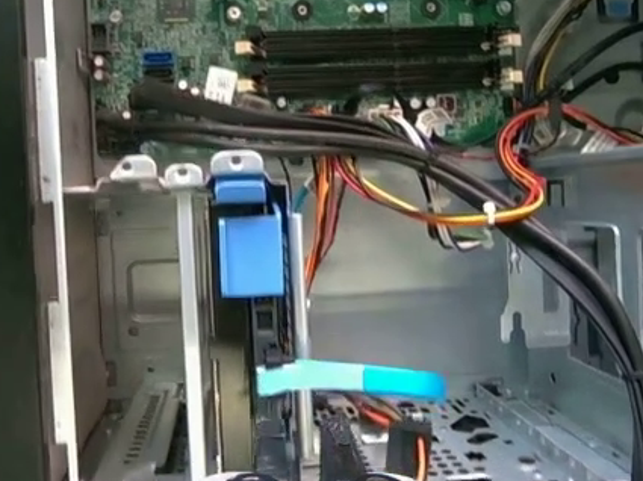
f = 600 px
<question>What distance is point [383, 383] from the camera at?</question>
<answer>~20.0 centimetres</answer>
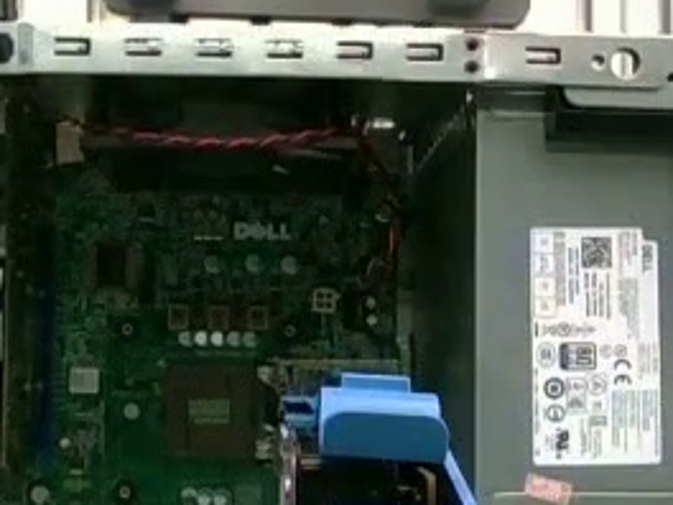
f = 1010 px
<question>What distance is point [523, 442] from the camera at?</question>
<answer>~32.7 centimetres</answer>
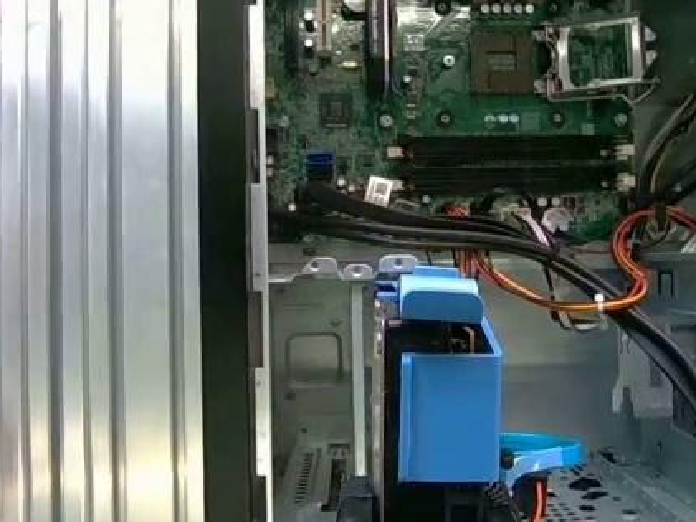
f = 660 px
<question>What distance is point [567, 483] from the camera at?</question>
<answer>~39.5 centimetres</answer>
